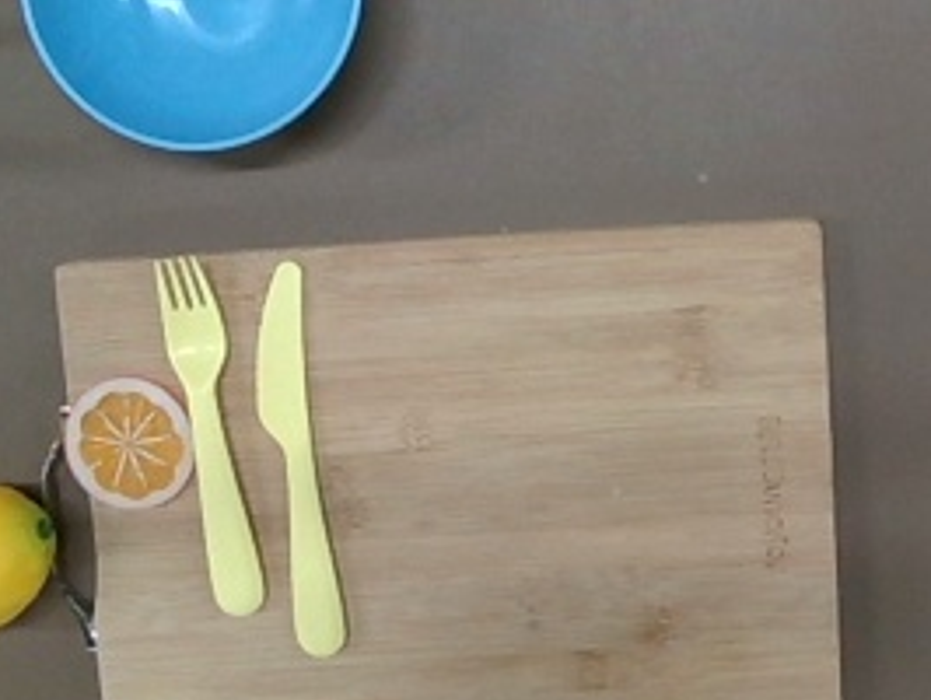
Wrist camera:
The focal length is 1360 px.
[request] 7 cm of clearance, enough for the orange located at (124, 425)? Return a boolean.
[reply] true
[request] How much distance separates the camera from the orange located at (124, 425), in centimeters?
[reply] 58.0 cm
